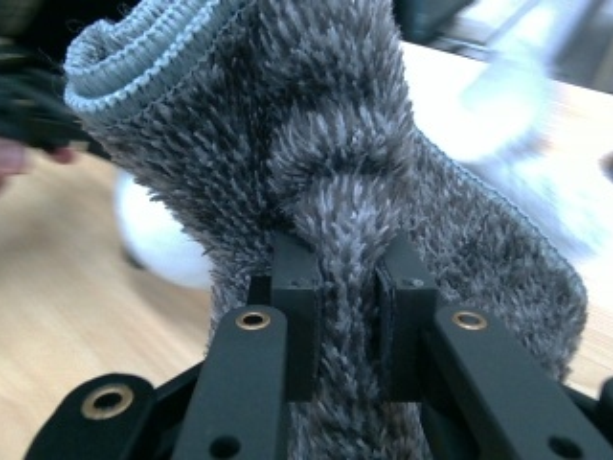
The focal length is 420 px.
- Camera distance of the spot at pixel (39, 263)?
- About 30.7 cm.
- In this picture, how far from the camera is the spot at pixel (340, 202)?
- 8.6 cm, roughly.
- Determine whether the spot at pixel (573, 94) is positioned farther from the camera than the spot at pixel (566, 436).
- Yes
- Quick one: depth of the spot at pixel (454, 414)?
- Somewhere near 6.5 cm.
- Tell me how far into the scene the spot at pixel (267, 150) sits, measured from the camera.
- Approximately 9.2 cm.
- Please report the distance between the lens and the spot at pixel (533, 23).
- 172.3 cm, roughly.
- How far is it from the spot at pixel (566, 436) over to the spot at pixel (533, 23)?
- Roughly 210.0 cm.
